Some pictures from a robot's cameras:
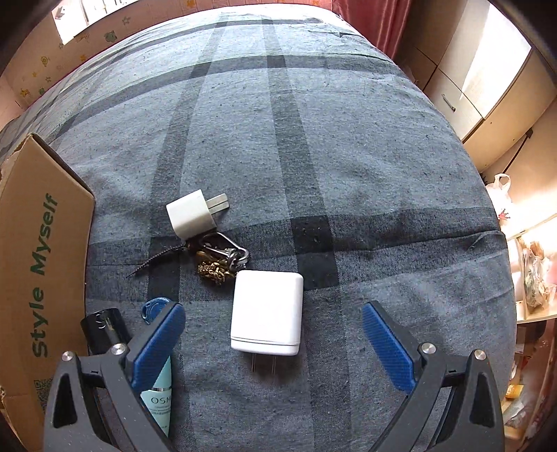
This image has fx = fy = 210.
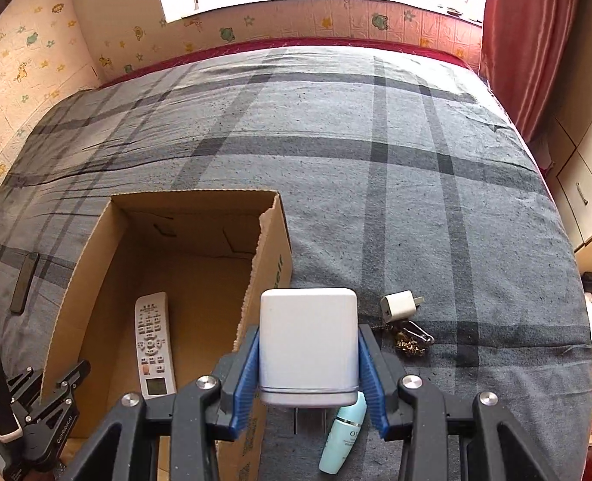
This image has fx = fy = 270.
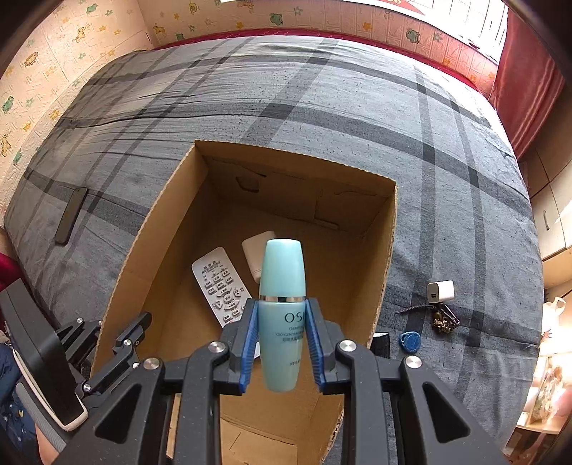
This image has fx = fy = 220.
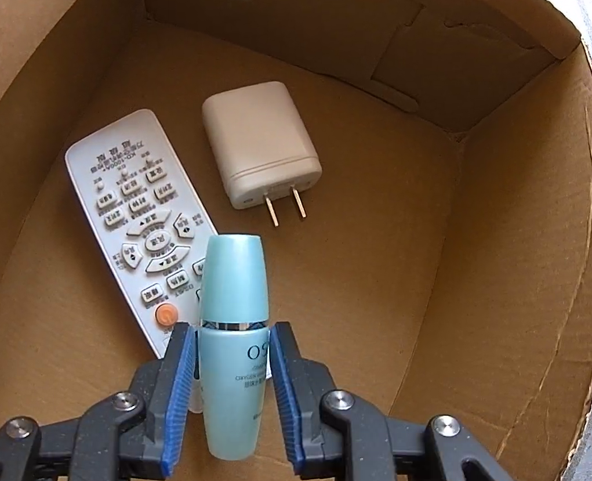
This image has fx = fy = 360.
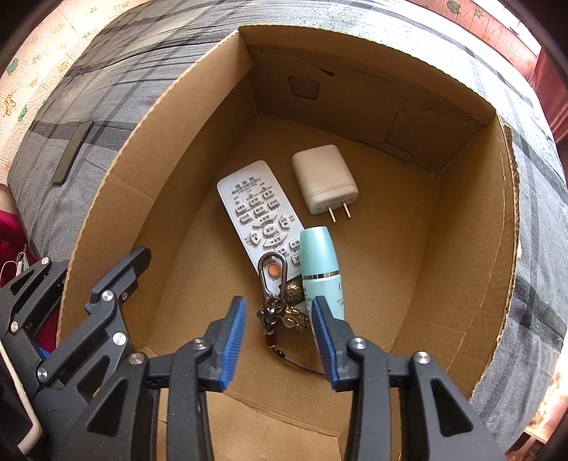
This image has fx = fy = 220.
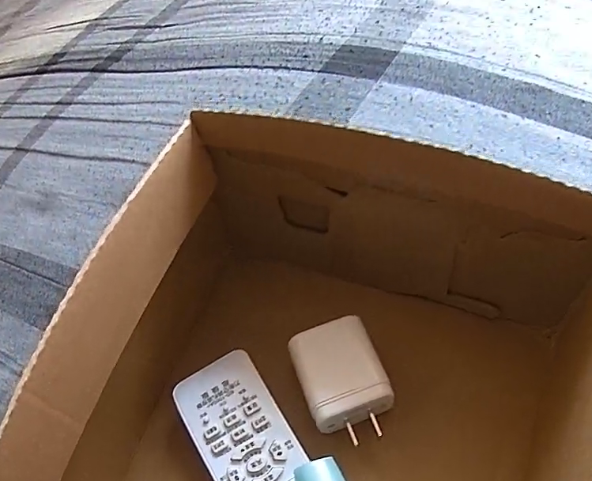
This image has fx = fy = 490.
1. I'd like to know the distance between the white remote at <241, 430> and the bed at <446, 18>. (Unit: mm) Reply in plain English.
Close to 454 mm.
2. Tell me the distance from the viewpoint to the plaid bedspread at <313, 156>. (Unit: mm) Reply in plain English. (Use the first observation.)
The camera is 175 mm from the plaid bedspread at <313, 156>.
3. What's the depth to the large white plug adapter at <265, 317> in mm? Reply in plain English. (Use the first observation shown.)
118 mm or so.
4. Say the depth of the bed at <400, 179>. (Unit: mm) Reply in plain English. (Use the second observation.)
369 mm from the camera.
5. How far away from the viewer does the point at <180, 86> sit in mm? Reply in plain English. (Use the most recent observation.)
465 mm, roughly.
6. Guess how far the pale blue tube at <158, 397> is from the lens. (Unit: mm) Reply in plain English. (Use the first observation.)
About 101 mm from the camera.
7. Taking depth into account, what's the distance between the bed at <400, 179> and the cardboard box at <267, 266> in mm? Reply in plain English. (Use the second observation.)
I get 268 mm.
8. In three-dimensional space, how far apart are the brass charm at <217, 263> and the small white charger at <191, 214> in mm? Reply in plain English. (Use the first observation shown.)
That's roughly 39 mm.
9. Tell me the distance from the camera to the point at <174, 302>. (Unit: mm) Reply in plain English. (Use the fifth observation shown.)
Estimated at 182 mm.
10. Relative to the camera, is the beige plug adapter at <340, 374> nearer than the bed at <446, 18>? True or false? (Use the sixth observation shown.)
True.
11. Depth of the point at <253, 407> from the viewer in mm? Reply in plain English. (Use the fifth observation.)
Roughly 158 mm.
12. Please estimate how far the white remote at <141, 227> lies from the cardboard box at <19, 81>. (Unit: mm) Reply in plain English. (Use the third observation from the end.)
roughly 78 mm
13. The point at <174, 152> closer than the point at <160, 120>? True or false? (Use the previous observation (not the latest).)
False.
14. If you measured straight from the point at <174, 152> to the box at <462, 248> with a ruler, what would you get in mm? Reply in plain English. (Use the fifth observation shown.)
Roughly 202 mm in a straight line.
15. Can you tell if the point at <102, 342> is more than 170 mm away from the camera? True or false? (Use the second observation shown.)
True.
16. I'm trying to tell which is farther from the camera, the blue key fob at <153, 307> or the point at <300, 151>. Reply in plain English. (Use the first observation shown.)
Probably the point at <300, 151>.
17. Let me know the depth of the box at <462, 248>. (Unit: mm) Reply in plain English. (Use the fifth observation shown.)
Roughly 110 mm.
